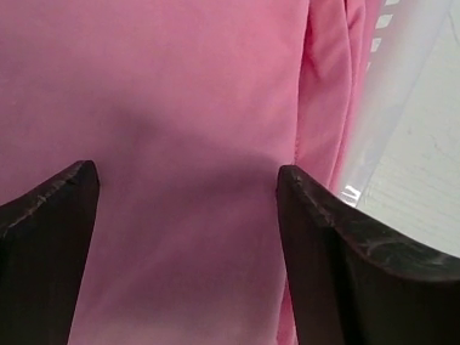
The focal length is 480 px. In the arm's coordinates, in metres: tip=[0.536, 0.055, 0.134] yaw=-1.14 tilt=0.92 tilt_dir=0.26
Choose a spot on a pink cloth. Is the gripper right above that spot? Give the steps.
Pink cloth: at (131, 0)
Going straight down, the gripper lands at: (182, 173)
Error right in the picture ≈ -0.017 m
Error up in the picture ≈ 0.055 m
Picture right, in the arm's axes = (cos(yaw), sin(yaw)) = (cos(-1.14), sin(-1.14)) = (0.418, -0.909)
Picture up, in the arm's axes = (-sin(yaw), cos(yaw)) = (0.909, 0.418)
Move = error right * picture right + error up * picture up = -0.017 * (0.418, -0.909) + 0.055 * (0.909, 0.418) = (0.043, 0.038) m
New position = tip + move = (0.536, 0.055) + (0.043, 0.038) = (0.579, 0.093) m
Length of the move = sqrt(0.043^2 + 0.038^2) = 0.057 m
Lined up (within 0.02 m)? 0.057 >= 0.02, so no
